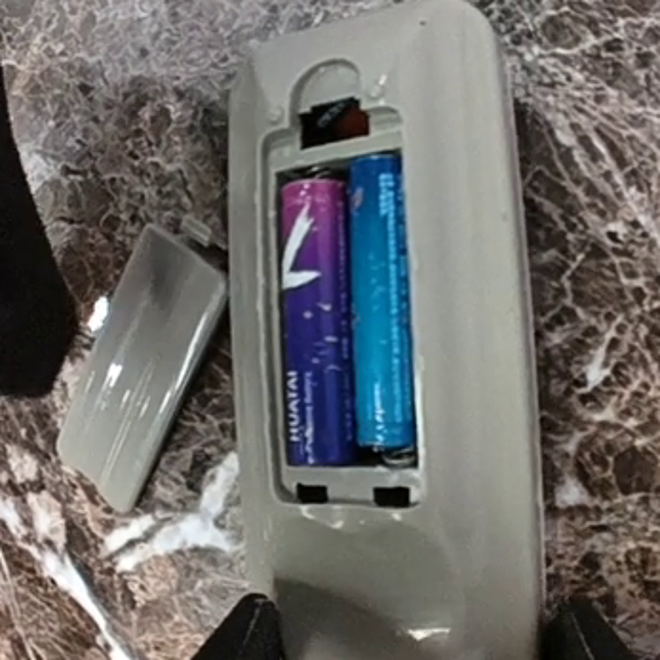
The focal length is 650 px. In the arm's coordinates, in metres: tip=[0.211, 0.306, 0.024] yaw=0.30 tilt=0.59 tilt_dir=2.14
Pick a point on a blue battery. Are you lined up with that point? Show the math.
Blue battery: at (375, 175)
Where the gripper would land: (416, 627)
Offset right in the picture ≈ -0.004 m
Offset up in the picture ≈ 0.068 m
Picture right, in the arm's axes = (cos(yaw), sin(yaw)) = (cos(0.30), sin(0.30)) = (0.955, 0.296)
Picture up, in the arm's axes = (-sin(yaw), cos(yaw)) = (-0.296, 0.955)
Move = offset right × picture right + offset up × picture up = -0.004 × (0.955, 0.296) + 0.068 × (-0.296, 0.955) = (-0.024, 0.064) m
Goal = tip + move = (0.211, 0.306) + (-0.024, 0.064) = (0.187, 0.370) m
Length of the move = √((-0.024)² + 0.064²) = 0.068 m
Lined up (within 0.02 m)? 0.068 ≥ 0.02, so no
